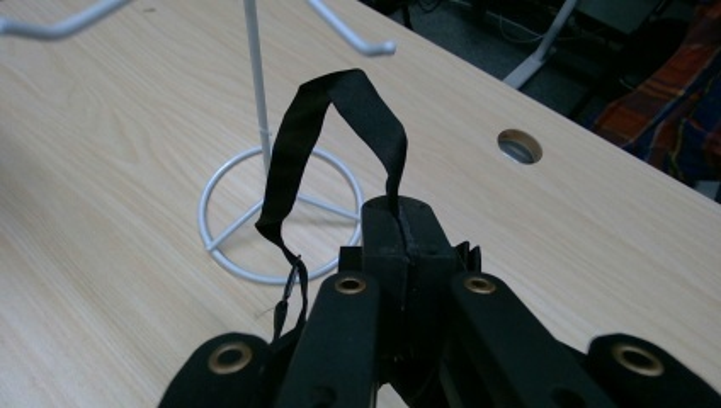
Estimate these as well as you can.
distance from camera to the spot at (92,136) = 33.0 centimeters
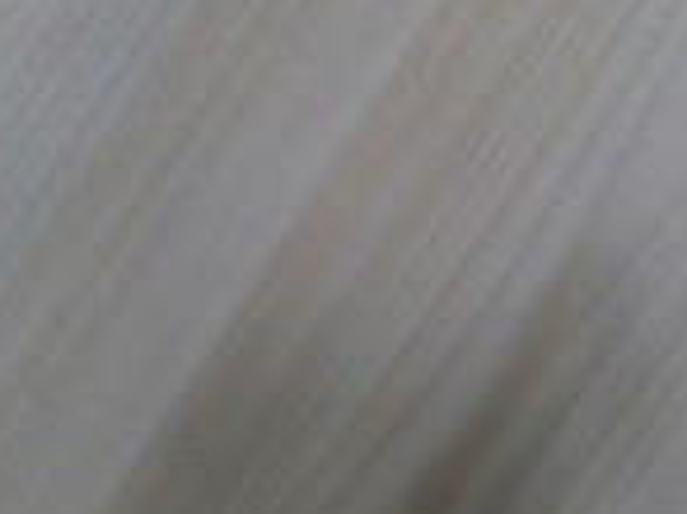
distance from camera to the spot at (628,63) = 14.6 centimeters
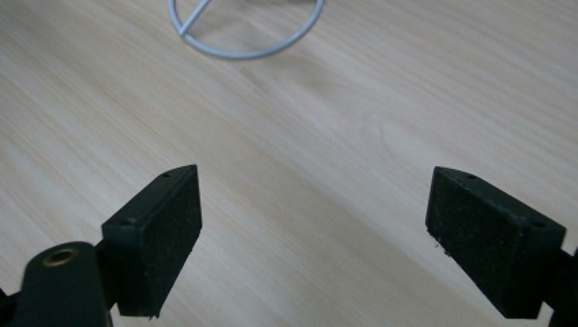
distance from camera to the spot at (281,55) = 24.0 centimeters
